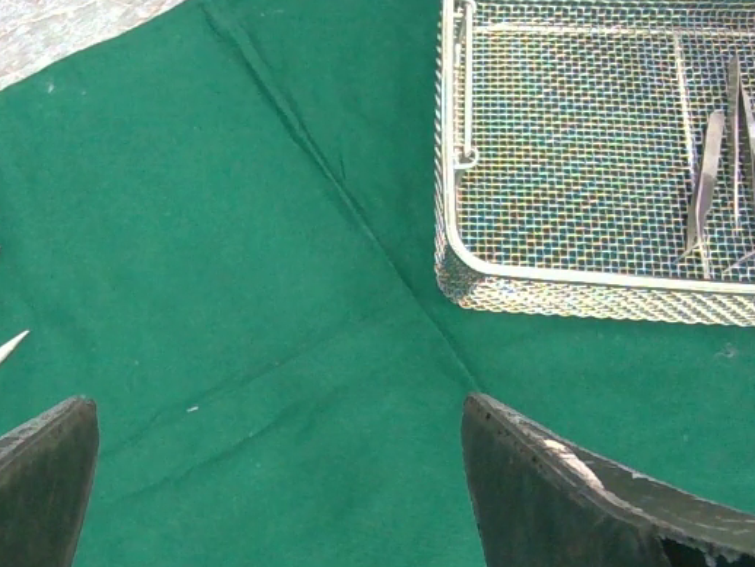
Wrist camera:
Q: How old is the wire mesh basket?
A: The photo can't show how old the basket is.
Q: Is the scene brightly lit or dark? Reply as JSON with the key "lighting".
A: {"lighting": "bright"}
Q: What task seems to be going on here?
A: Probably sorting or picking up metal instruments
Q: Depth estimate for the bare drape at (277, 419), please. Measure in cm. Digits only.
A: 37
